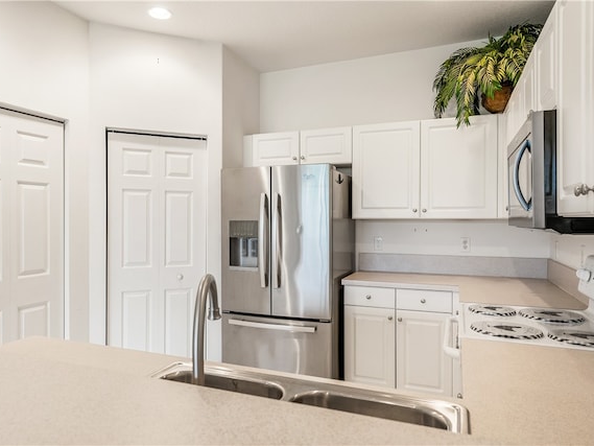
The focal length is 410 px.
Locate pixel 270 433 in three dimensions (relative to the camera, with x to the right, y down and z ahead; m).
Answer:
(-0.03, 0.27, 0.52)

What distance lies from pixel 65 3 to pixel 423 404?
2.97m

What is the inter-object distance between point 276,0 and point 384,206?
1547 millimetres

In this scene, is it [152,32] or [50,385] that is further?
[152,32]

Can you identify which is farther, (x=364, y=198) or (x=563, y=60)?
(x=364, y=198)

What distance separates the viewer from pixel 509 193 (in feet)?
6.62

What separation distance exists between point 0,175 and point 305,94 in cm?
237

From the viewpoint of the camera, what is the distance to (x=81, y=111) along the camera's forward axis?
9.10 feet

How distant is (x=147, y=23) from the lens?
281 centimetres

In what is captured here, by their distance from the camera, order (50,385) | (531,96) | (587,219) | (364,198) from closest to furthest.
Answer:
1. (50,385)
2. (587,219)
3. (531,96)
4. (364,198)

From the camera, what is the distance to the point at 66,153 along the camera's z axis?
2.69 metres

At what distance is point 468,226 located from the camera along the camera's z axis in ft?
10.3

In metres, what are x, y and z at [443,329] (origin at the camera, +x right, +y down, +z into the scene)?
(0.93, 0.68, 2.64)

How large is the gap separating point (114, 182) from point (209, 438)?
107 inches

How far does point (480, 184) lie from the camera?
2797mm

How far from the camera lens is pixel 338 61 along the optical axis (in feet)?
11.5

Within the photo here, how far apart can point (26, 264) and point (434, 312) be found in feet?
8.42

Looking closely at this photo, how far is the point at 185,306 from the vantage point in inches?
122

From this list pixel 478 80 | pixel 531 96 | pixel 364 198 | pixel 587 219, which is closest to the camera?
pixel 587 219

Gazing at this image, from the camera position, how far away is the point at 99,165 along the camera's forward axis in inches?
111

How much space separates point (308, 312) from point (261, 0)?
2.01 meters

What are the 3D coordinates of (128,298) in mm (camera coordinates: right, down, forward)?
(-1215, 543, 2944)

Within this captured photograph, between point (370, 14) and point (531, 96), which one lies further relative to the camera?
point (370, 14)
